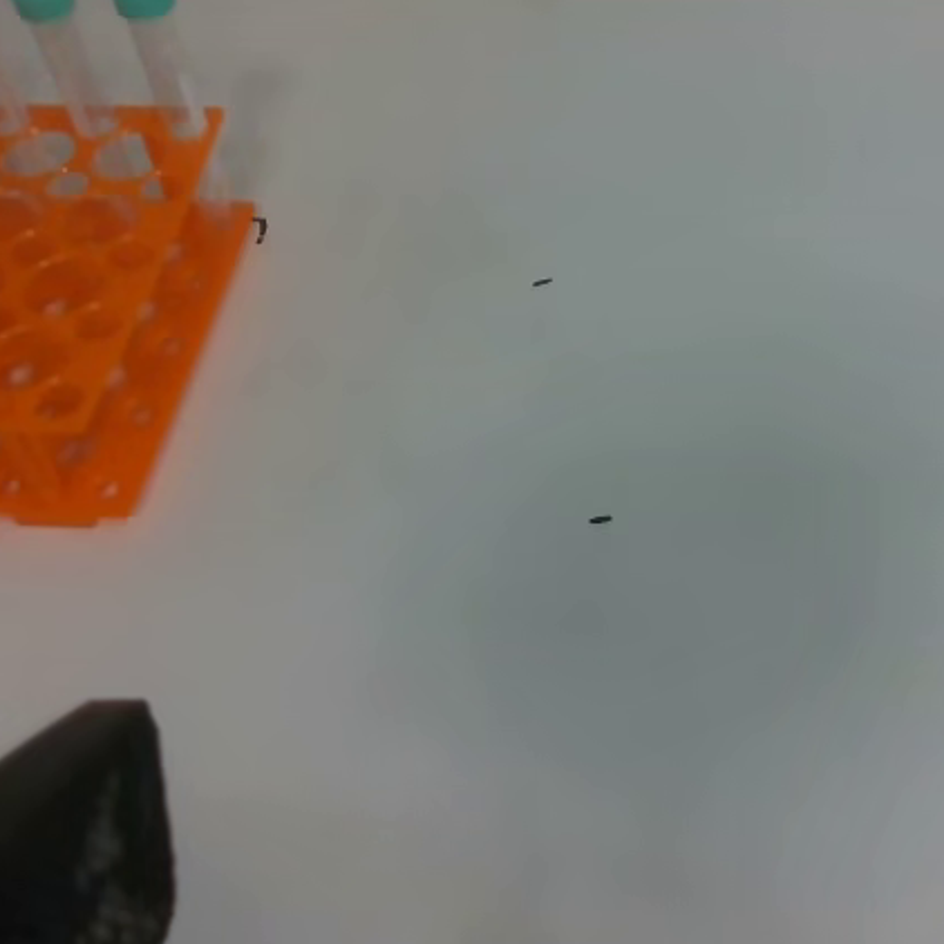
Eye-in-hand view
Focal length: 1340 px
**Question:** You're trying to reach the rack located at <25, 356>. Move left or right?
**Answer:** left

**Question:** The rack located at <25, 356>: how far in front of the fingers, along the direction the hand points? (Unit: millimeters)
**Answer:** 339 millimeters

